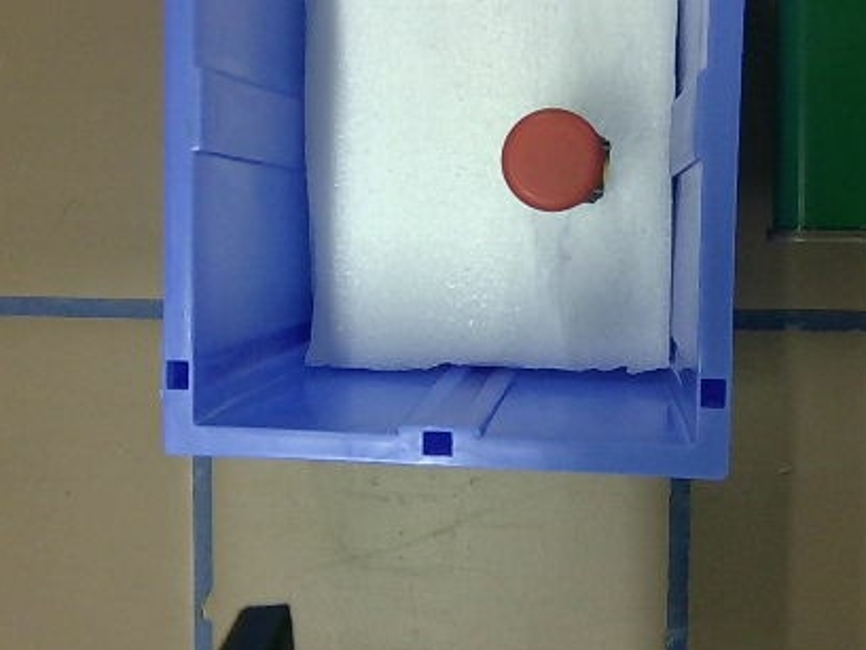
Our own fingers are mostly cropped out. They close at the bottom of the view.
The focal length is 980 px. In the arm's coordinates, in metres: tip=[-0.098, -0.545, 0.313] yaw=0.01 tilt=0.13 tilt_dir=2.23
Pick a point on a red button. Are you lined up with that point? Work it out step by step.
Red button: pixel (553, 149)
Going straight down, the gripper lands at: (593, 433)
Error right in the picture ≈ -0.013 m
Error up in the picture ≈ 0.102 m
Picture right, in the arm's axes = (cos(yaw), sin(yaw)) = (cos(0.01), sin(0.01)) = (1.000, 0.010)
Picture up, in the arm's axes = (-sin(yaw), cos(yaw)) = (-0.010, 1.000)
Move = error right × picture right + error up × picture up = -0.013 × (1.000, 0.010) + 0.102 × (-0.010, 1.000) = (-0.014, 0.102) m
New position = tip + move = (-0.098, -0.545) + (-0.014, 0.102) = (-0.112, -0.443) m
Length of the move = √((-0.014)² + 0.102²) = 0.103 m
Lined up (within 0.02 m)? 0.103 ≥ 0.02, so no
